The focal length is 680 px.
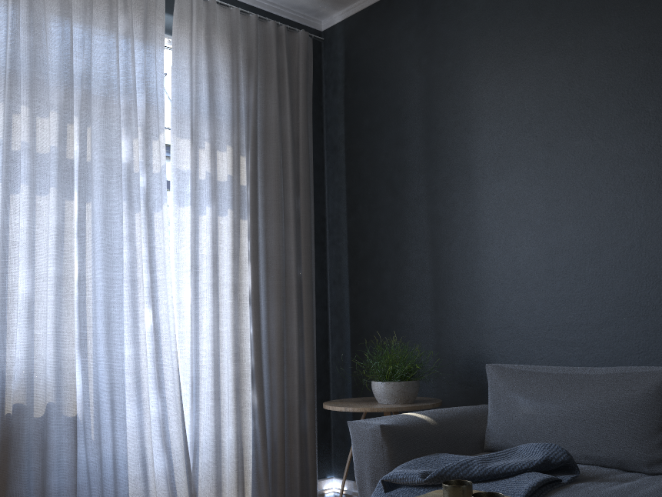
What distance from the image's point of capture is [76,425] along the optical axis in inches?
117

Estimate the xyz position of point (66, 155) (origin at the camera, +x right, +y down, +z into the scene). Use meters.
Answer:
(-1.19, -0.42, 3.11)

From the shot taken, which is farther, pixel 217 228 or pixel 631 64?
pixel 217 228

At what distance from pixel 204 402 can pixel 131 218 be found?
0.97 metres

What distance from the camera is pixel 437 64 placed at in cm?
376

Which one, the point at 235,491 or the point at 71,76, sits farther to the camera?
the point at 235,491

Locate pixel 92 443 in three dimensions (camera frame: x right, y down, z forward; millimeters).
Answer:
(-1050, 860, 3009)

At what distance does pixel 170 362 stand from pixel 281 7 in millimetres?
2338

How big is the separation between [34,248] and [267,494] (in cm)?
172

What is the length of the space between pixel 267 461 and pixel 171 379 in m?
0.74

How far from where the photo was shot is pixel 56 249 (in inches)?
121

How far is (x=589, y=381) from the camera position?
2.62 meters

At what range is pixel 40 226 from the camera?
3.00 meters

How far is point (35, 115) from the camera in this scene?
305 centimetres

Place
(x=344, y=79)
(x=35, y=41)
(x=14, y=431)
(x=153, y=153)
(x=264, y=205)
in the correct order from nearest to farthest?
(x=14, y=431)
(x=35, y=41)
(x=153, y=153)
(x=264, y=205)
(x=344, y=79)

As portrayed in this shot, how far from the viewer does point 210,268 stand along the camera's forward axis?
11.7 ft

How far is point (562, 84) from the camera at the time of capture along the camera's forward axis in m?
3.17

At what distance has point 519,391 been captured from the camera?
2.80 meters

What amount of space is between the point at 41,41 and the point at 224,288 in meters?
1.43

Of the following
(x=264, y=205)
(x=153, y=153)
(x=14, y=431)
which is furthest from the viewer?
(x=264, y=205)

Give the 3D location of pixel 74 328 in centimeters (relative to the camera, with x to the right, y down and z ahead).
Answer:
(-113, 35, 303)

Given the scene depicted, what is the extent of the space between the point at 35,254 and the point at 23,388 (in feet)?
1.88

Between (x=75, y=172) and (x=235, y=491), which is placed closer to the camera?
(x=75, y=172)
